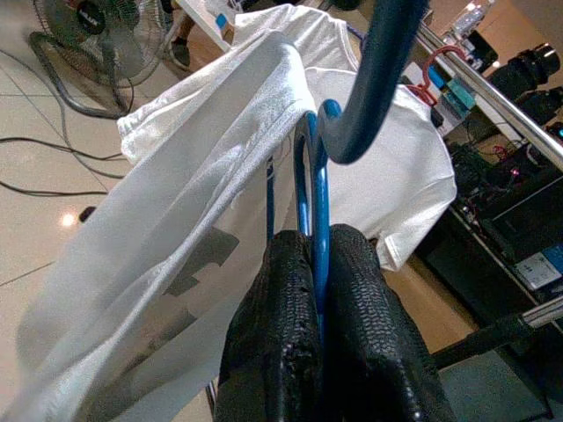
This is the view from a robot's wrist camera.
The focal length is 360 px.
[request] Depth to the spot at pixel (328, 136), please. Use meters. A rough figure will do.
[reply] Estimated at 0.06 m.
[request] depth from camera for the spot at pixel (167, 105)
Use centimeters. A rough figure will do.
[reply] The spot at pixel (167, 105) sits about 62 cm away.
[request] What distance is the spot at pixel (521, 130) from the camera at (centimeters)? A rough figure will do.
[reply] Its depth is about 50 cm.
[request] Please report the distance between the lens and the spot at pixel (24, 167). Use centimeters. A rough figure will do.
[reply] I'd say 92 cm.
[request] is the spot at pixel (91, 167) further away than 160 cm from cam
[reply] no
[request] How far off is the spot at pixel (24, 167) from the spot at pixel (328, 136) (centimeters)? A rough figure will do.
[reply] 110 cm or so.
